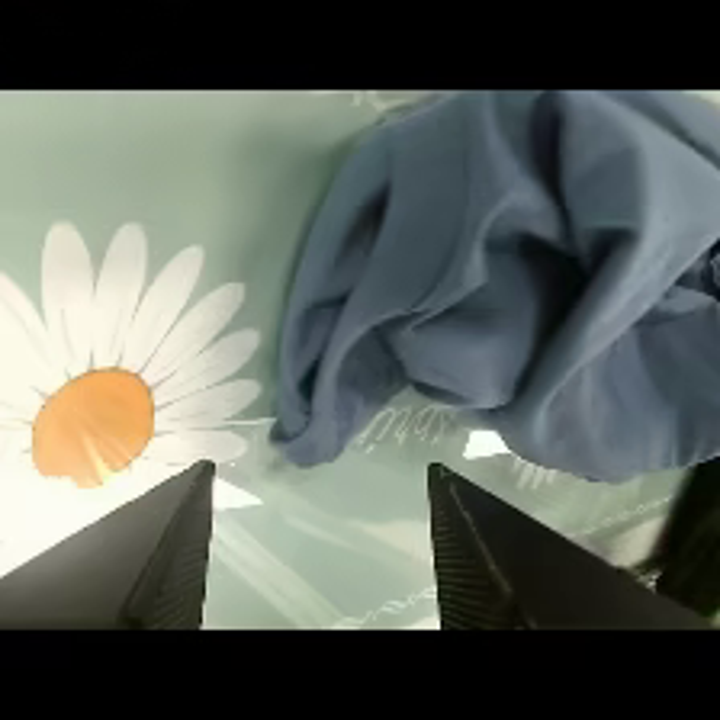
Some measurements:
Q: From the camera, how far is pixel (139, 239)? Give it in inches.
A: 8.5 inches.
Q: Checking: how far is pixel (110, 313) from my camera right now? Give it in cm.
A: 21.7 centimeters.
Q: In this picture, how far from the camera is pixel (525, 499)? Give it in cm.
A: 45.6 centimeters.
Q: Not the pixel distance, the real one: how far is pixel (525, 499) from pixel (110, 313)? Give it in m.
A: 0.310 meters.
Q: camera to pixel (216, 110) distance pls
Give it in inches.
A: 8.7 inches.
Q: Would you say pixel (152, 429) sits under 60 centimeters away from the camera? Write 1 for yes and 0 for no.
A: 1
